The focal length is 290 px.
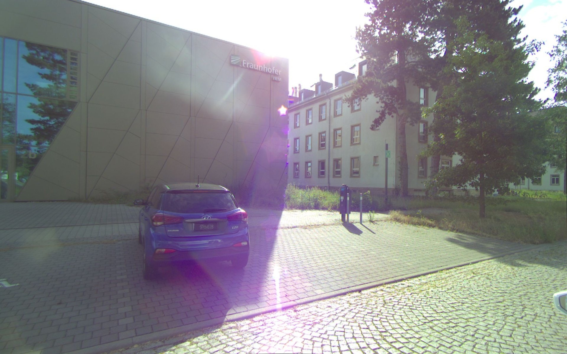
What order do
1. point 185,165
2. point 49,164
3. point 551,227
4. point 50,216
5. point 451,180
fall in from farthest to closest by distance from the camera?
point 185,165 > point 49,164 > point 451,180 > point 50,216 > point 551,227

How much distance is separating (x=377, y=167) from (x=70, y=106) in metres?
24.7

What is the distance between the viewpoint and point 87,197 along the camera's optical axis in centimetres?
1448

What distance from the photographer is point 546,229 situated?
8.77 m

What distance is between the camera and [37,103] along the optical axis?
1234 inches

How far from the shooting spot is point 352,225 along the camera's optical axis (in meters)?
10.0

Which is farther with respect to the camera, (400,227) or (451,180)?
(451,180)

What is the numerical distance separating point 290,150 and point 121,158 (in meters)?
29.0

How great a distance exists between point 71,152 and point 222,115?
8291 mm

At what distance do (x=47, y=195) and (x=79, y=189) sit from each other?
128cm

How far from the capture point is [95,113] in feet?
50.0

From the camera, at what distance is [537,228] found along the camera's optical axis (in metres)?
8.71

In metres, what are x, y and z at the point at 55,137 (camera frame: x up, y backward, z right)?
(1.98, -14.37, -11.40)

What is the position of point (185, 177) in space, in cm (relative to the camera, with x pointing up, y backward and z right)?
(10, -1761, -606)

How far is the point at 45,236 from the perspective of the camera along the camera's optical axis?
6.98 meters

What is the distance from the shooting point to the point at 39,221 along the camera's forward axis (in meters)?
8.82

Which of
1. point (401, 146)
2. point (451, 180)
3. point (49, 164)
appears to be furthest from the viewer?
point (401, 146)

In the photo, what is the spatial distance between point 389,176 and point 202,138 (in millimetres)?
18029

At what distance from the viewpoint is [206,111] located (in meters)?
18.3

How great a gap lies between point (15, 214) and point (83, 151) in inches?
237

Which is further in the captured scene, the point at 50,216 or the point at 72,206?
the point at 72,206

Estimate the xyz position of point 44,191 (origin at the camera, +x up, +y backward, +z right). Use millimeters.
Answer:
(-561, -14169, -11738)
